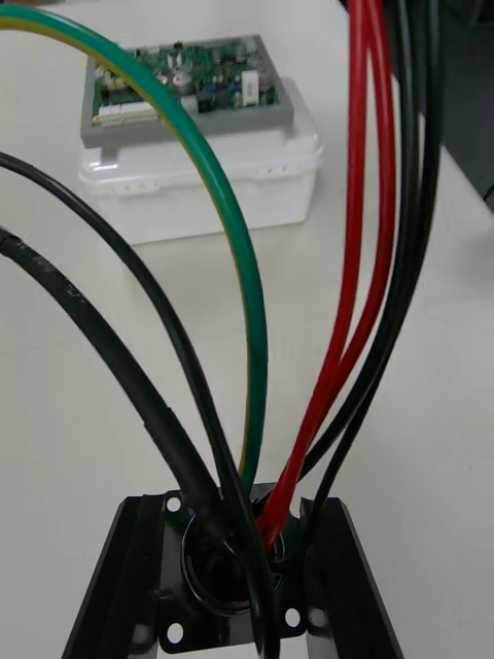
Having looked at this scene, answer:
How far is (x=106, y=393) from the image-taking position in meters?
0.378

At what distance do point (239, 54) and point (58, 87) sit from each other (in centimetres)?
43.9

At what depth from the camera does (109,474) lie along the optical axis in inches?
13.24

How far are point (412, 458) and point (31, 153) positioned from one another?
635mm

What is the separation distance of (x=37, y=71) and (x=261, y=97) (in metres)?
0.586

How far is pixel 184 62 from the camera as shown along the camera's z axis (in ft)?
1.370

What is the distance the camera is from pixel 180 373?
1.275ft

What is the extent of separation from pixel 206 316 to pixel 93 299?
12.7 cm

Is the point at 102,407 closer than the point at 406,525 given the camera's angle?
No

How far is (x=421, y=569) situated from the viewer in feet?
0.962

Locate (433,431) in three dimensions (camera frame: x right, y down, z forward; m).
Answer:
(0.167, 0.091, 0.352)

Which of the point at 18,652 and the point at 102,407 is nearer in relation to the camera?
the point at 18,652

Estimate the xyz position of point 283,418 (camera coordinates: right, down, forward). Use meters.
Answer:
(0.036, 0.081, 0.361)

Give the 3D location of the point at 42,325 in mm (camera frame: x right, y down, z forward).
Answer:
(-211, -2, 422)

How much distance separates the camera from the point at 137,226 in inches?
17.22

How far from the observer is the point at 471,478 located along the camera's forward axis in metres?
0.329

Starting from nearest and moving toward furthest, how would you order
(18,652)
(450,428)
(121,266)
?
(18,652) < (450,428) < (121,266)

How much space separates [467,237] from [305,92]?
386 mm

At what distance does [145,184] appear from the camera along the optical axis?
0.389 m

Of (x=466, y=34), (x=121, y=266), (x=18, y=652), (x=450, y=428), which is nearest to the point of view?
(x=18, y=652)

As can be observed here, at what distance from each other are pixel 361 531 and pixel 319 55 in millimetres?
808

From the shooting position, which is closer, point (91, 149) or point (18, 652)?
point (18, 652)

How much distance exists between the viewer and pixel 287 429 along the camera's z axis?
356mm
